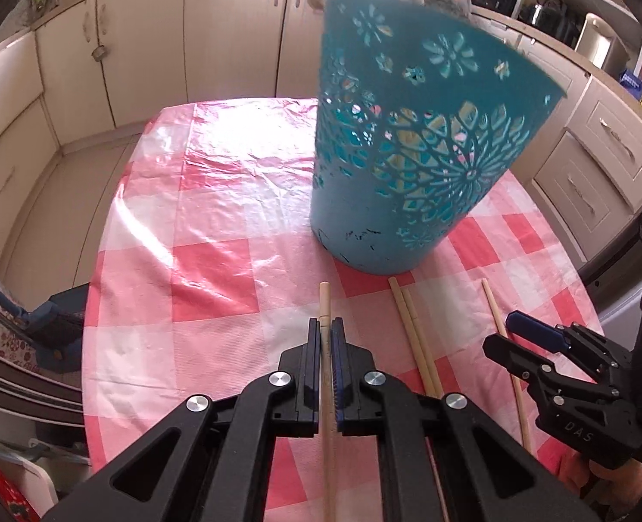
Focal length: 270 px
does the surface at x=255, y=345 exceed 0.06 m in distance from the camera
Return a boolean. True
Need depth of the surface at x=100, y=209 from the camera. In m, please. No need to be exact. The depth is 0.66 m.
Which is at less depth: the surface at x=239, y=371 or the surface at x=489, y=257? Closer: the surface at x=239, y=371
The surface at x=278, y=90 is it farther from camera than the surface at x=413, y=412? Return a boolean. True
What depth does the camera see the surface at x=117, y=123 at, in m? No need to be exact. It's roughly 0.79 m from the lens.
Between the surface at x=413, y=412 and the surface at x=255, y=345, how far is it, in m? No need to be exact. It comes to 0.10 m.
